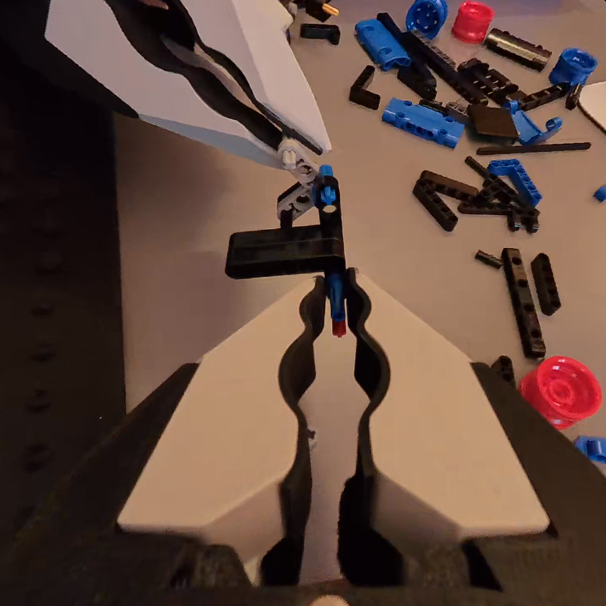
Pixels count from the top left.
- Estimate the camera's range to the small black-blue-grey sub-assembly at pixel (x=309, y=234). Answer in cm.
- 14.8 cm
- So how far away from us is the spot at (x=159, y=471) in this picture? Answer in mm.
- 72 mm
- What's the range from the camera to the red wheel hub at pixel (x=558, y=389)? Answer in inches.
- 7.8 in
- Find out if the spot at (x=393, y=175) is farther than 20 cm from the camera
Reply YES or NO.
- YES
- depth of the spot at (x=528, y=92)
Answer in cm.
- 35.8 cm
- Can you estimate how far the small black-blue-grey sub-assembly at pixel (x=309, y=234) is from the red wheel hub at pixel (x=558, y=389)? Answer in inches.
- 5.7 in
